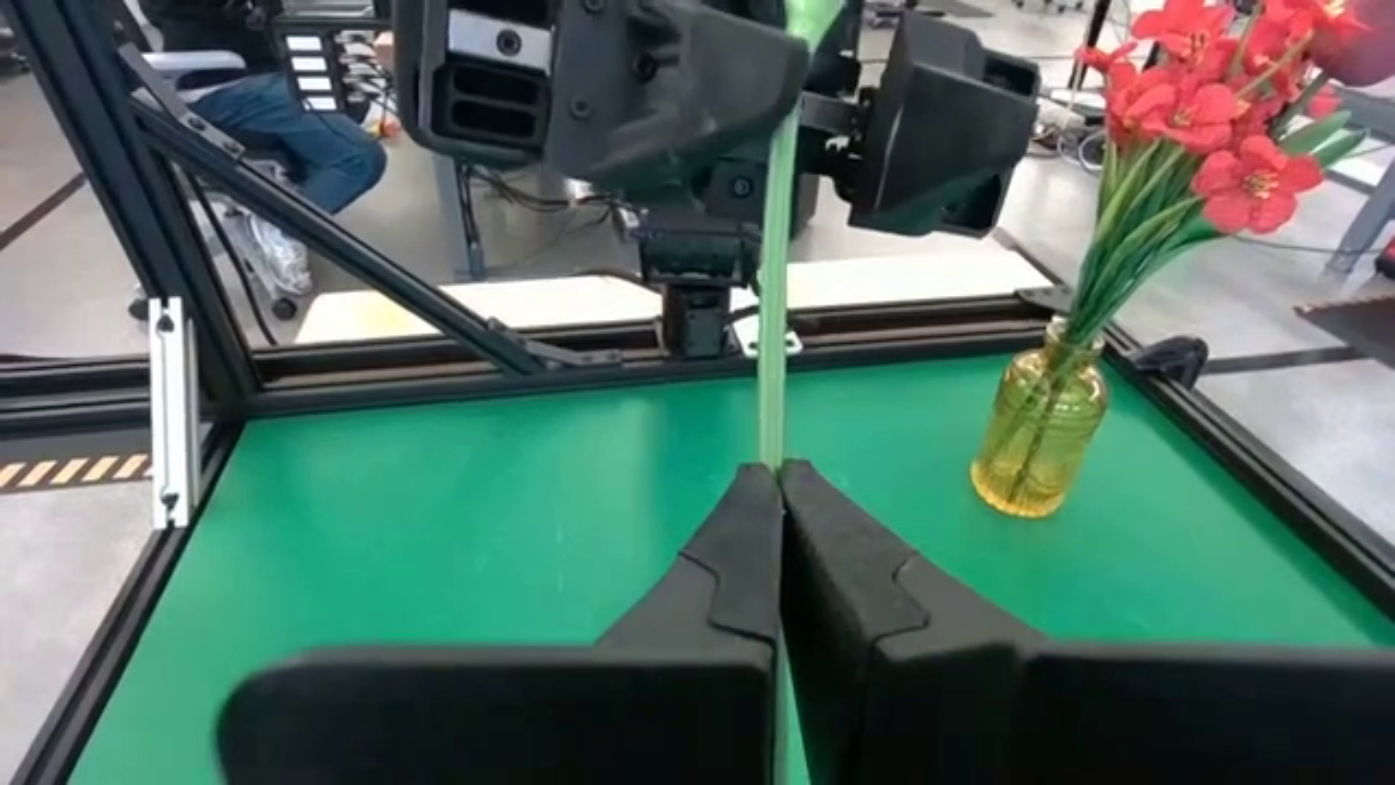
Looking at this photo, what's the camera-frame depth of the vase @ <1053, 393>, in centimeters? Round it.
It's roughly 44 cm from the lens.
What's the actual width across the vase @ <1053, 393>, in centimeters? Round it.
About 6 cm.
